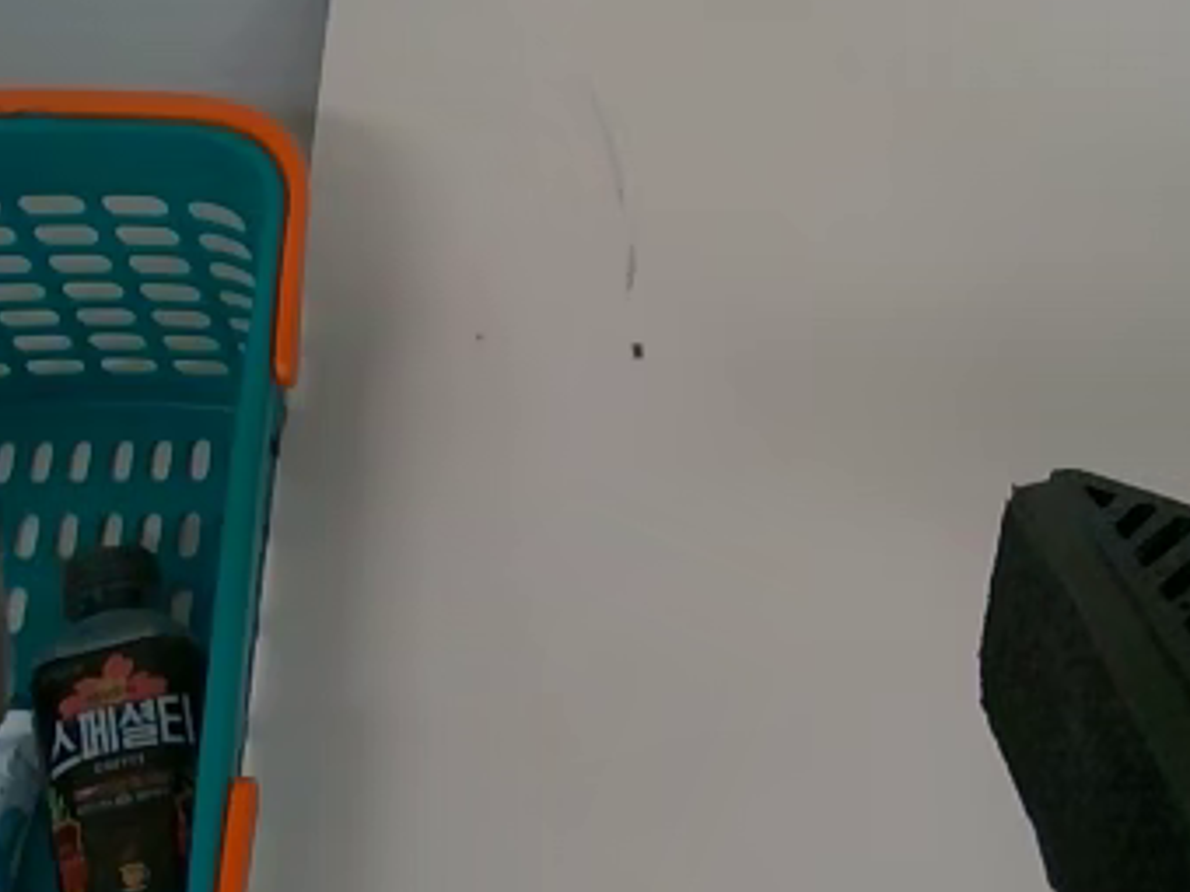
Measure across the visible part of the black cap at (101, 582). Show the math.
Real size ≈ 3.7 cm
Edge pixels: (64, 582), (159, 582)
Size in the image = 159 − 64 = 95 px
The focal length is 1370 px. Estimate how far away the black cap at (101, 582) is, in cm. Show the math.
Depth = focal length × real size / size in the image = 1370 × 3.7 / 95 = 53.4 cm
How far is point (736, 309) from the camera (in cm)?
51.2
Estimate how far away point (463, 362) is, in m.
0.502
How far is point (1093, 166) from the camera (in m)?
0.542
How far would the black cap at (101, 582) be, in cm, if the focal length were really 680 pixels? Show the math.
Depth = focal length × real size / size in the image = 680 × 3.7 / 95 = 26.5 cm
